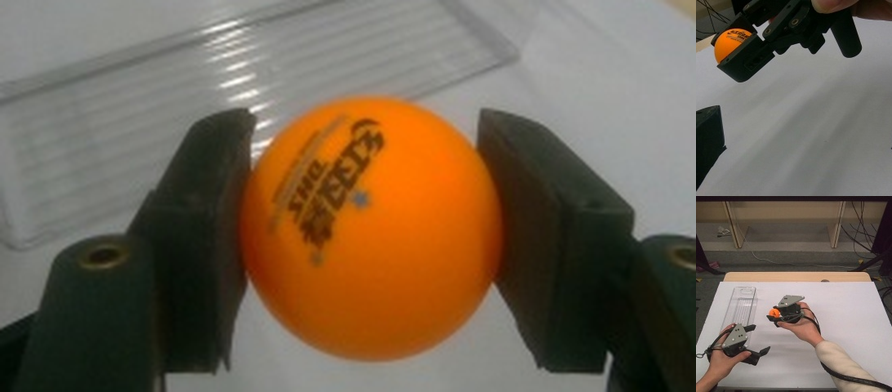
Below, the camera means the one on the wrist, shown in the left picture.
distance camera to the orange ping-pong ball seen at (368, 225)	74 millimeters
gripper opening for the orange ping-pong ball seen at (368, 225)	35 millimeters
